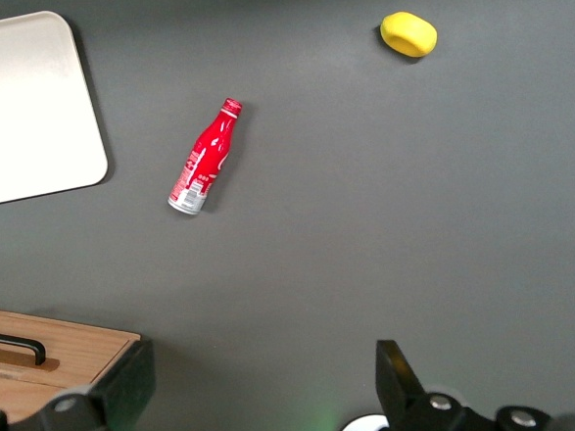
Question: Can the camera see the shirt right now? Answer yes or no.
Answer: No

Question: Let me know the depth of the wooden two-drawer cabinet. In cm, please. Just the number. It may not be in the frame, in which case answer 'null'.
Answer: 54

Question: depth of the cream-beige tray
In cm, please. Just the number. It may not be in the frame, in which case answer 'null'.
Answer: 60

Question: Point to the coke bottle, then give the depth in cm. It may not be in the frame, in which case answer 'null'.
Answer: column 203, row 160, 58 centimeters

